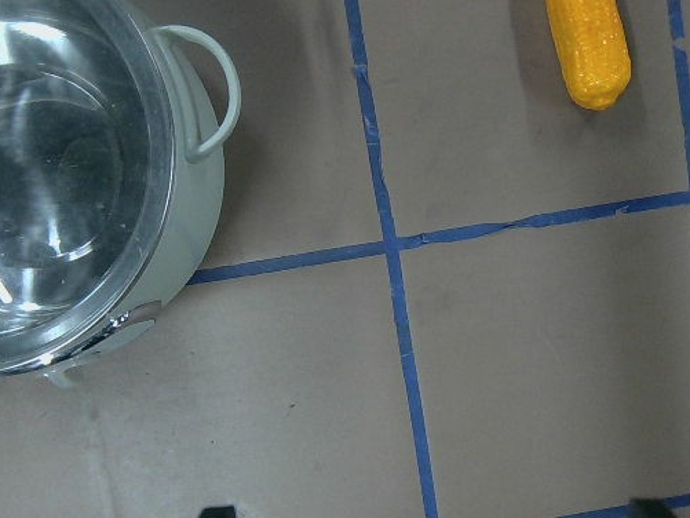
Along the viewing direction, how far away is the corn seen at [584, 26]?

About 16.9 in.

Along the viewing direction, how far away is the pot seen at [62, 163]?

About 17.0 in.

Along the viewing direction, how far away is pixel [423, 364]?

About 18.9 in.

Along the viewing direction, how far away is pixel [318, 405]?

About 19.1 in.

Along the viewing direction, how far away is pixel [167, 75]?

About 13.8 in.

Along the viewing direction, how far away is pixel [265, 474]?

About 19.2 in.

